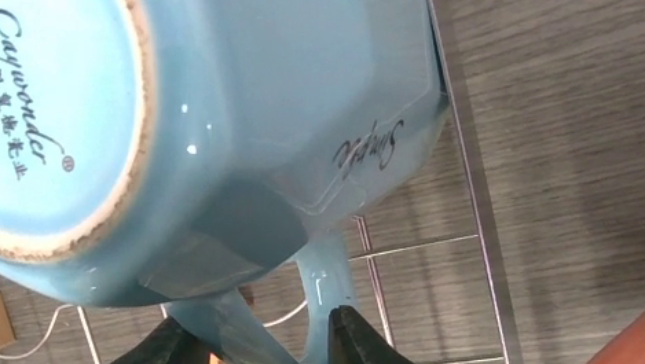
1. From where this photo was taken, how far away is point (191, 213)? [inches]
3 inches, roughly.
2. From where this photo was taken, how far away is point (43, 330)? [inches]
12 inches, roughly.
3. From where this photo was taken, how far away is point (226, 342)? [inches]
5 inches, roughly.
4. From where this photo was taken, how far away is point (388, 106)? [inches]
5 inches, roughly.
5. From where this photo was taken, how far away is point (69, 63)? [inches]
3 inches, roughly.
